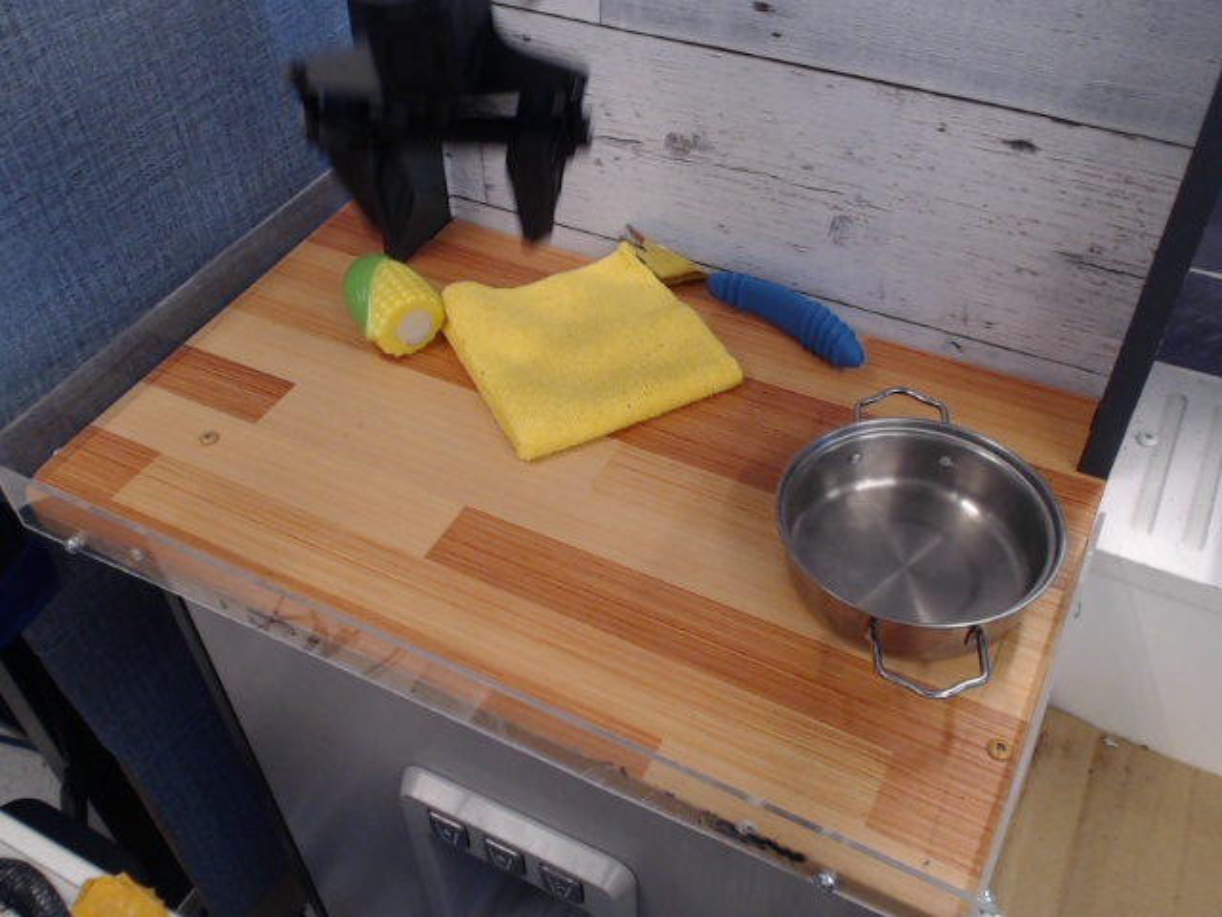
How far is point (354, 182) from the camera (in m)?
0.412
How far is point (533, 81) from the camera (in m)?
0.381
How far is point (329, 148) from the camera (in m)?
0.398
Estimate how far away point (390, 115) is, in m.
0.404
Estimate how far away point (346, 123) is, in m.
0.398
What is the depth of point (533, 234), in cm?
42.5
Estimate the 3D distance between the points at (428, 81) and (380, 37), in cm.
2.0
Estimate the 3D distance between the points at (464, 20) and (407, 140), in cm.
5.3
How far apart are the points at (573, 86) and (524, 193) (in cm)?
4.4
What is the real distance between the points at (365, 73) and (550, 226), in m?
0.082
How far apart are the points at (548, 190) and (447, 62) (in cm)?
5.8
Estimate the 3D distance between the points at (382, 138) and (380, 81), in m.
0.030
